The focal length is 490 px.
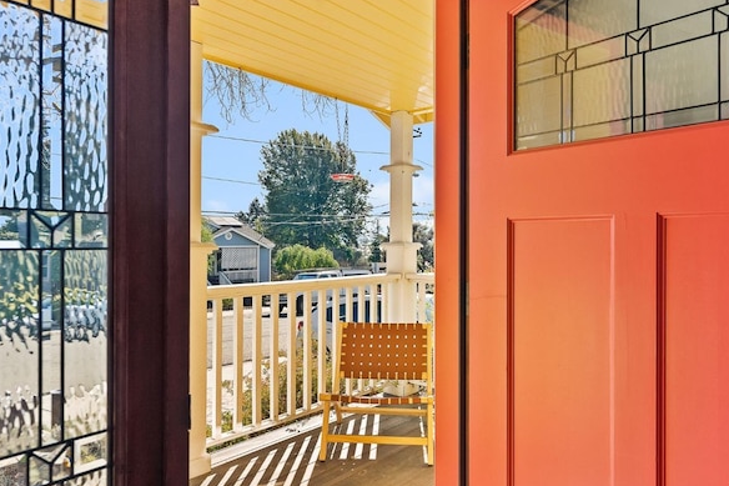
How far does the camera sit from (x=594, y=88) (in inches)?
45.6

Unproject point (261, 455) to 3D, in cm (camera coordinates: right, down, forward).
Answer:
(-60, 125, 291)

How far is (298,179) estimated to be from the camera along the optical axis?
14.3 feet

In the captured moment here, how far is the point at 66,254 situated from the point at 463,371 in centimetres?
107

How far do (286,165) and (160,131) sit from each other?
3492mm

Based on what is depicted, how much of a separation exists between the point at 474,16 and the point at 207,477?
2512mm

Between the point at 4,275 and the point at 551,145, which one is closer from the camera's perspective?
the point at 4,275

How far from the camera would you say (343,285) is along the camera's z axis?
12.0 feet

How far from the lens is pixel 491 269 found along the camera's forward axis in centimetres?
132

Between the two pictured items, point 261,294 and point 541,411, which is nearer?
point 541,411

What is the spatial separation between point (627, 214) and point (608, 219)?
0.04 metres

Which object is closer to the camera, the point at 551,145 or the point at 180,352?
the point at 180,352

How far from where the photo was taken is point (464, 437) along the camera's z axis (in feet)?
4.68

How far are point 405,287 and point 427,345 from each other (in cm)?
85

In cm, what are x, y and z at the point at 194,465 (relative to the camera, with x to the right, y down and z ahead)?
(-89, 116, 259)

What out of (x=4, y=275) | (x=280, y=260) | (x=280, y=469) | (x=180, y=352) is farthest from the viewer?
(x=280, y=260)

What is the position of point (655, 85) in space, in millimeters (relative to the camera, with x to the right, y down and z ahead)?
(634, -342, 1040)

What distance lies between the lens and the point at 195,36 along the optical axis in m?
2.46

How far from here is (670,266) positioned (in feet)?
3.20

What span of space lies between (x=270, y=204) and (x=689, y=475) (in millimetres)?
3634

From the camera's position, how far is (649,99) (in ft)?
3.43

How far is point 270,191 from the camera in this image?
420cm

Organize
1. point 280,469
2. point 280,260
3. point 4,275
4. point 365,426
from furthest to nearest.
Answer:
point 280,260 → point 365,426 → point 280,469 → point 4,275
